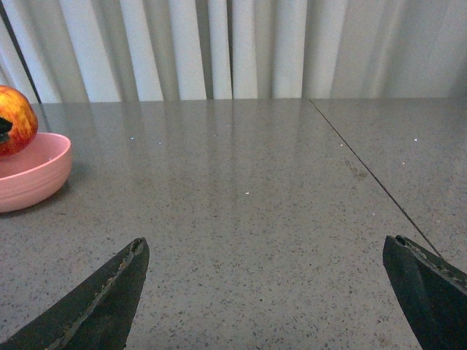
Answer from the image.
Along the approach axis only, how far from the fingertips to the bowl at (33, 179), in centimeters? 18 cm
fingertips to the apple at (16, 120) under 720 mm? yep
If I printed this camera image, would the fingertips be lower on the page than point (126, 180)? yep
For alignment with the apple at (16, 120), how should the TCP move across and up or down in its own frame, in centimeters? left by 25 cm, then down by 3 cm
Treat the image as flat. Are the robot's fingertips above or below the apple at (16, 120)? below
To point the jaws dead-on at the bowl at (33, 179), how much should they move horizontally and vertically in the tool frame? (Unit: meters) left by 0.21 m, then down by 0.08 m
